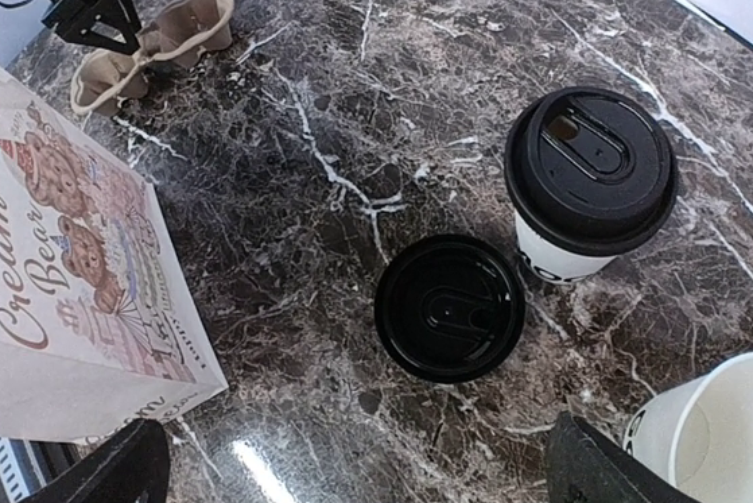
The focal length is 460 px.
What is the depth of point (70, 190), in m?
0.254
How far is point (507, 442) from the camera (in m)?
0.254
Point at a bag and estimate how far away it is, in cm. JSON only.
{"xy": [73, 337], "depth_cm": 18.4}
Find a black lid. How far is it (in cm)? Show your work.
Location: (450, 309)
Endpoints: (382, 342), (514, 276)
Apparent size = sqrt((514 - 382)^2 + (342 - 276)^2) = 148 px
Physical size: about 8.7 cm
Depth = focal length * physical size / apparent size = 460 * 8.7 / 148 = 27.0 cm
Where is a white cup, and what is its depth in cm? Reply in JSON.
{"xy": [719, 434], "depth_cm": 20.4}
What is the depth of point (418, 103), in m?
0.371
